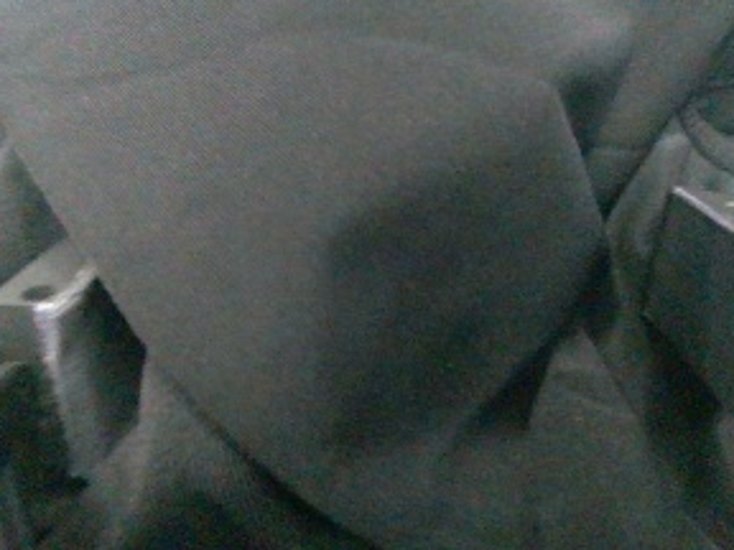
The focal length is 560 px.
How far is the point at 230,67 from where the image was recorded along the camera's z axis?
0.240ft

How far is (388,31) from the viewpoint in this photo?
77 mm

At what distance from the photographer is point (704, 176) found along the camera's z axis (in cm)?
9.6

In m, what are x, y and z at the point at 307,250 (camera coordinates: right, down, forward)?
(-0.008, -0.003, 0.072)

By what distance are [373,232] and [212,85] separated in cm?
2.9

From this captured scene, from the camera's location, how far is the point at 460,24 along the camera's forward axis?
79 millimetres

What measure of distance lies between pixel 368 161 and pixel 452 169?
12mm

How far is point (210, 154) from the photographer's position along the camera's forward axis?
0.237ft

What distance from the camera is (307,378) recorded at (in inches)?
2.84

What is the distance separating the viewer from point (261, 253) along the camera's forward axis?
7.2 cm

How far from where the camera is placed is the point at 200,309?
0.237ft

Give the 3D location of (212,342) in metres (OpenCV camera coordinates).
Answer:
(-0.020, 0.009, 0.072)

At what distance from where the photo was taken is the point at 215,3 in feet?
0.24

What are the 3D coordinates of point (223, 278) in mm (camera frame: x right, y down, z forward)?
(-19, 0, 72)

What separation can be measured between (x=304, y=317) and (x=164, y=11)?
0.146 ft

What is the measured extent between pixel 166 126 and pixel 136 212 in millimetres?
12

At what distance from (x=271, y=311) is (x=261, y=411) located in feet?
0.04
